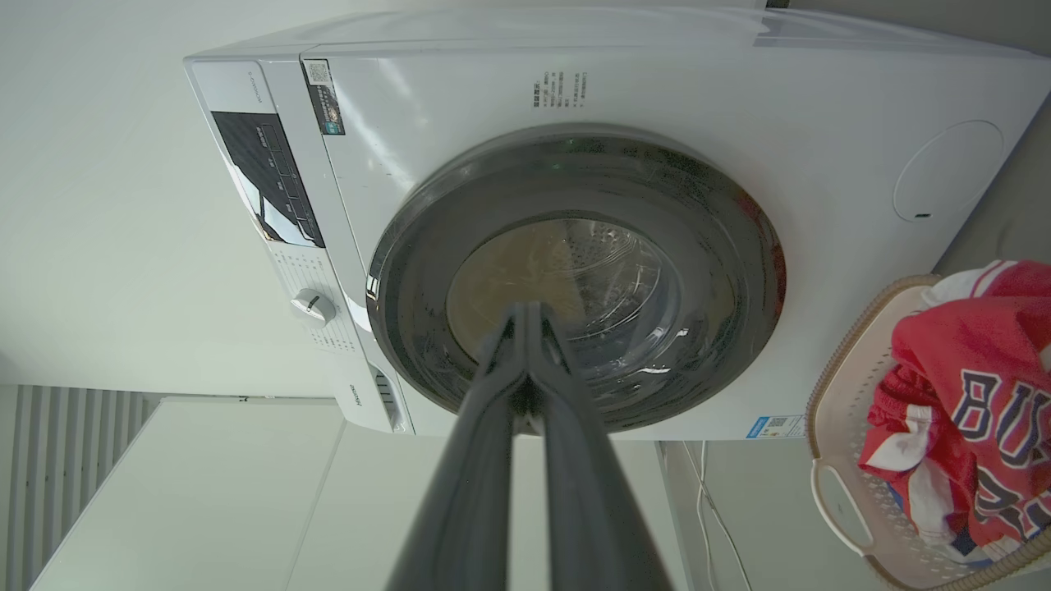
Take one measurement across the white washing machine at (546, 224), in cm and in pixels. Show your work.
True size: about 81.0 cm
Edge pixels: (255, 224), (961, 224)
Size in pixels = 961 - 255 = 706 px
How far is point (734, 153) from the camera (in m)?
0.388
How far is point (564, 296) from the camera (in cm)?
55.8
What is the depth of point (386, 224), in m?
0.448
